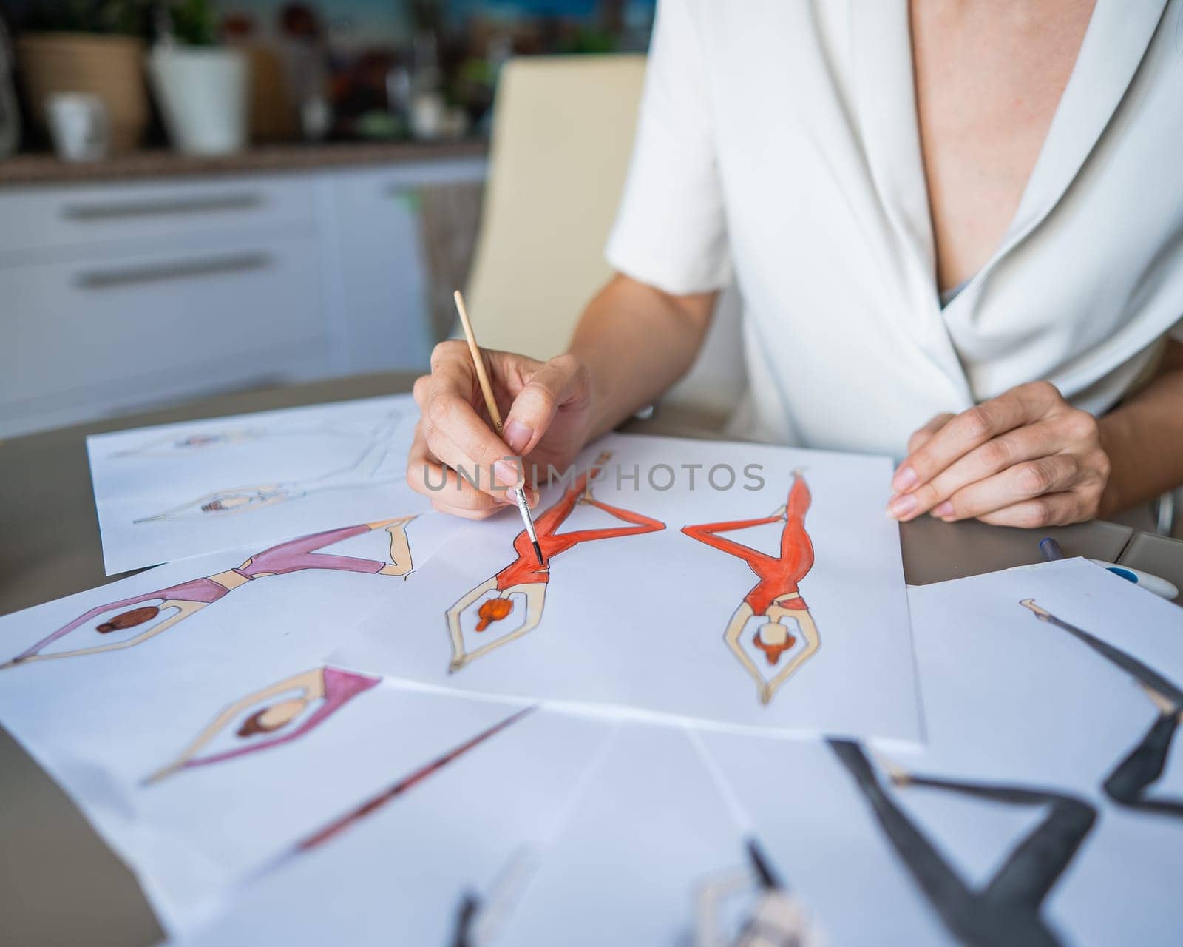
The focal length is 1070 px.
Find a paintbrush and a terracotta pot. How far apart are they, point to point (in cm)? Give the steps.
Paintbrush: pixel (496, 418), depth ≈ 62.9 cm
Terracotta pot: pixel (88, 76), depth ≈ 178.1 cm
Offset in the image plane ≈ 100.4 cm
Depth offset = 178.1 - 62.9 = 115.2 cm
Distance = √(offset in the image plane² + depth offset²) = √(100.4² + 115.2²) = 152.8 cm
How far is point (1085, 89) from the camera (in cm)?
66.2
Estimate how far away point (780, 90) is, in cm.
77.9
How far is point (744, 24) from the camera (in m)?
0.79
